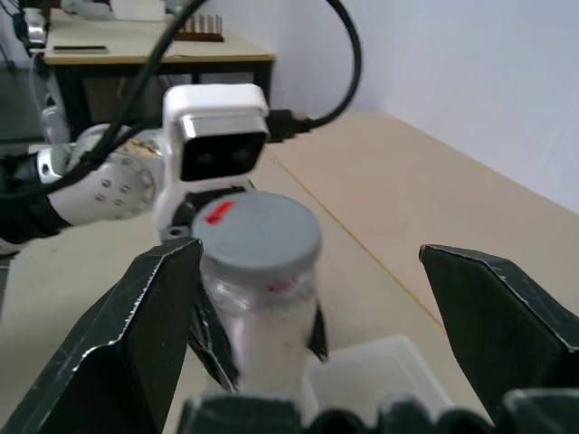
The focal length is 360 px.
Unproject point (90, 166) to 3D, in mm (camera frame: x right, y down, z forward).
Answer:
(-112, -29, 205)

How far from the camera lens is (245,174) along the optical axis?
20.5cm

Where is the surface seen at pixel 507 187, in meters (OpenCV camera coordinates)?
(0.399, -0.054, 0.640)

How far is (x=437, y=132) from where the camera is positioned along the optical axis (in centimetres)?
77.5

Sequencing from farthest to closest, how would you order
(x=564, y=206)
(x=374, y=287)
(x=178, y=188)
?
(x=564, y=206)
(x=374, y=287)
(x=178, y=188)

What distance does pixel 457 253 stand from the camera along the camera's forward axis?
3.33 inches

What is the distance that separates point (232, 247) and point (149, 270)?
2.23 inches

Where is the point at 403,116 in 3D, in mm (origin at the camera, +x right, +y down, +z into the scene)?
(281, -241, 847)

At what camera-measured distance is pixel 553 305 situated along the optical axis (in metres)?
0.063

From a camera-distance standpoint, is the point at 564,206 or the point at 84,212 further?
the point at 564,206

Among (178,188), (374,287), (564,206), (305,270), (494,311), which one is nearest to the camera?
(494,311)

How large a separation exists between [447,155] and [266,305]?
2.329 ft

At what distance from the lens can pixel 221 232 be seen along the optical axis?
0.136 metres

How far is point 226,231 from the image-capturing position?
5.38 inches

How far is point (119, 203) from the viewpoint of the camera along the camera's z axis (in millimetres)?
250

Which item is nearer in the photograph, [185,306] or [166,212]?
[185,306]

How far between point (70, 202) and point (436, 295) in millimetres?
237

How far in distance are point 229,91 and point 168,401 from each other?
0.473 feet

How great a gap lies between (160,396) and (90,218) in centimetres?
22.0

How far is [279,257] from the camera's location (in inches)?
4.84

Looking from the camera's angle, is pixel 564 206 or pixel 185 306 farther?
pixel 564 206

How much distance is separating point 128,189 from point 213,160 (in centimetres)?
9.6

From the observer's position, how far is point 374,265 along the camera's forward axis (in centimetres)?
42.6
